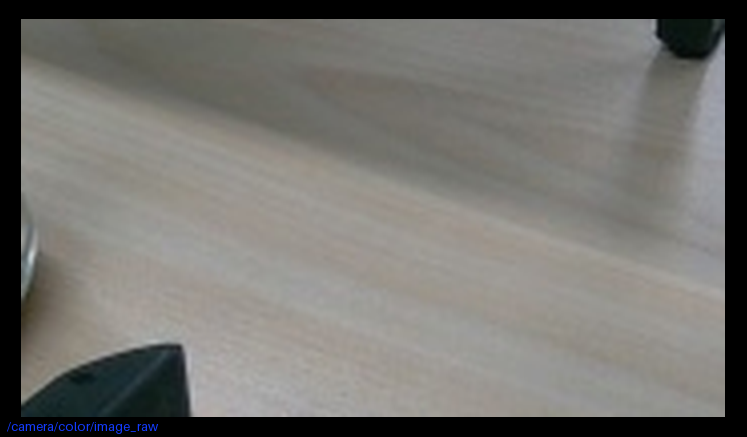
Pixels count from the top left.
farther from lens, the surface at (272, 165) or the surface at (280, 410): surface at (272, 165)
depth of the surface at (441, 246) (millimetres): 174
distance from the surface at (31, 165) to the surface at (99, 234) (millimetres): 34
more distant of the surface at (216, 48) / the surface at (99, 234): surface at (216, 48)
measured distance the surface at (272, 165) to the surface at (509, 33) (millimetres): 72
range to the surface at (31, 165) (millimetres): 216
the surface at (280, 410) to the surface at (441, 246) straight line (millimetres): 46
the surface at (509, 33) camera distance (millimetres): 228
